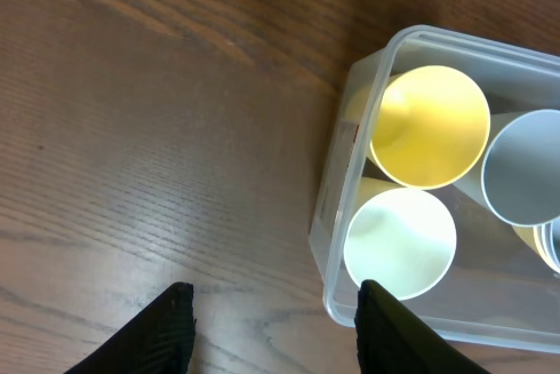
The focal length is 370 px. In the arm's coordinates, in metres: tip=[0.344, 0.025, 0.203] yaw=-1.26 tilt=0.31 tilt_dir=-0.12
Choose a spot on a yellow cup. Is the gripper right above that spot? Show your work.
Yellow cup: pixel (432, 126)
Spot straight below the gripper: (231, 165)
Error right in the image ~ 0.147 m
Error up in the image ~ 0.035 m
Image right, in the arm's axes = (cos(yaw), sin(yaw)) = (cos(-1.26), sin(-1.26)) = (0.306, -0.952)
Image up, in the arm's axes = (-sin(yaw), cos(yaw)) = (0.952, 0.306)
Move = error right * image right + error up * image up = 0.147 * (0.306, -0.952) + 0.035 * (0.952, 0.306) = (0.078, -0.129) m
New position = tip + move = (0.344, 0.025) + (0.078, -0.129) = (0.422, -0.104) m
Distance to move = sqrt(0.078**2 + (-0.129)**2) = 0.151 m
Lined up (within 0.02 m)? 0.151 >= 0.02, so no
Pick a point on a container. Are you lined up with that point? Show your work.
Container: pixel (501, 303)
Spot straight below the gripper: (231, 165)
Error right in the image ~ 0.262 m
Error up in the image ~ -0.141 m
Image right, in the arm's axes = (cos(yaw), sin(yaw)) = (cos(-1.26), sin(-1.26)) = (0.306, -0.952)
Image up, in the arm's axes = (-sin(yaw), cos(yaw)) = (0.952, 0.306)
Move = error right * image right + error up * image up = 0.262 * (0.306, -0.952) + (-0.141) * (0.952, 0.306) = (-0.054, -0.293) m
New position = tip + move = (0.344, 0.025) + (-0.054, -0.293) = (0.290, -0.268) m
Distance to move = sqrt((-0.054)**2 + (-0.293)**2) = 0.298 m
Lined up (within 0.02 m)? 0.298 >= 0.02, so no
